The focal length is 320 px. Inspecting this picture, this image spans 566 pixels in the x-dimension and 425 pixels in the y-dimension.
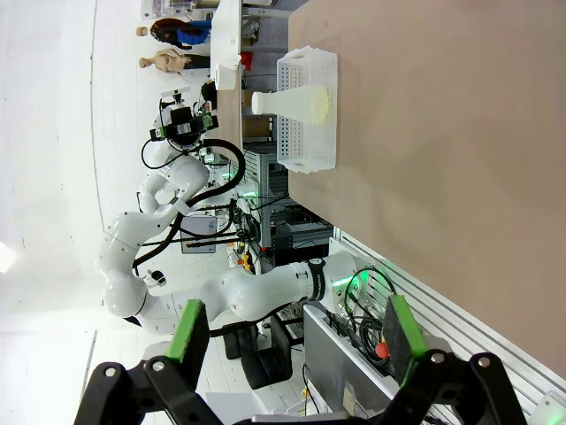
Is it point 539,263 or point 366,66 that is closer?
point 539,263

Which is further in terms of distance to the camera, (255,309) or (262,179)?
(262,179)

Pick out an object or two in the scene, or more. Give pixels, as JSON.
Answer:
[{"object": "flask", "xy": [290, 103]}]

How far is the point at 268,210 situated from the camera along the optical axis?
6.341ft

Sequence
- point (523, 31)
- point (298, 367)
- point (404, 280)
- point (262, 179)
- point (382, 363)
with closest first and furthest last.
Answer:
point (523, 31)
point (404, 280)
point (382, 363)
point (262, 179)
point (298, 367)

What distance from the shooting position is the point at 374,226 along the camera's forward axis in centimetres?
61.0

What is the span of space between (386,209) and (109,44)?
5194 mm

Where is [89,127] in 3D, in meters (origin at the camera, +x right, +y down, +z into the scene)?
(-2.982, -1.389, 4.145)

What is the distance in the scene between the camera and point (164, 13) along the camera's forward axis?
13.352 feet

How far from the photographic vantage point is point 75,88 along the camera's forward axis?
12.822 ft

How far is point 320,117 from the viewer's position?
68.1cm

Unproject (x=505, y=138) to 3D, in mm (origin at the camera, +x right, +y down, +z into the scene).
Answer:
(272, -97, 319)

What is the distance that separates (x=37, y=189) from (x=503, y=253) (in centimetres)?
557.1

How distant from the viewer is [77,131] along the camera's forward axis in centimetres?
407.7

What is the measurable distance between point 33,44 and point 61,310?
13.738 ft

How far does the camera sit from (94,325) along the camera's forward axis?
3510 mm

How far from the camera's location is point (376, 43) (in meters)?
0.526

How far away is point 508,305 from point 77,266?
220.07 inches
